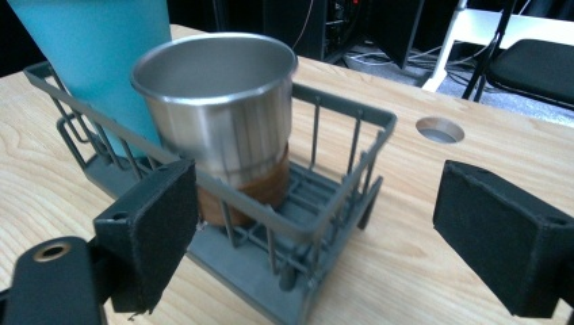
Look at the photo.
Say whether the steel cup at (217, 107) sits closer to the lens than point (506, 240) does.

No.

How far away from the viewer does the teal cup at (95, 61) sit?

15.8 cm.

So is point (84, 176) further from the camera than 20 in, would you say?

No.

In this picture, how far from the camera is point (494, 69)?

82.3 cm.

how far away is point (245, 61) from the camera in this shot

15.7 cm.

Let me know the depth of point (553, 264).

6.1 cm.

